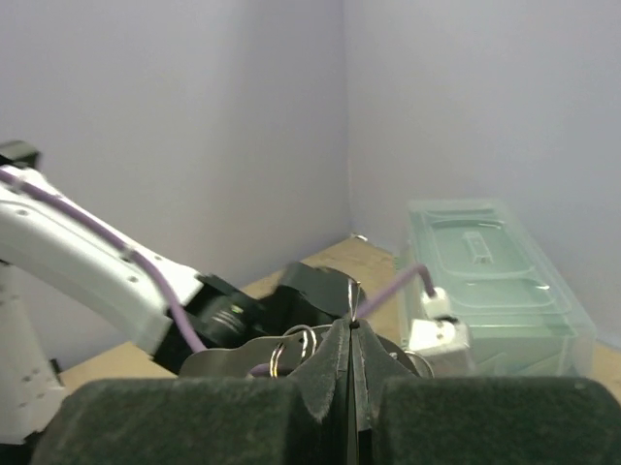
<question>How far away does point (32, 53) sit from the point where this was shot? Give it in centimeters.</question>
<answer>65.8 cm</answer>
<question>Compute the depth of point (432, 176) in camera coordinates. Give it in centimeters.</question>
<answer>91.4 cm</answer>
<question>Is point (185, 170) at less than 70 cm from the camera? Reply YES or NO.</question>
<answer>NO</answer>
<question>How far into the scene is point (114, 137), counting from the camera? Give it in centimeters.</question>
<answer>75.9 cm</answer>
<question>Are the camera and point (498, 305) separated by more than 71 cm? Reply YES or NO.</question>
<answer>NO</answer>
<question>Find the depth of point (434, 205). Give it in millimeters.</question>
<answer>770 mm</answer>
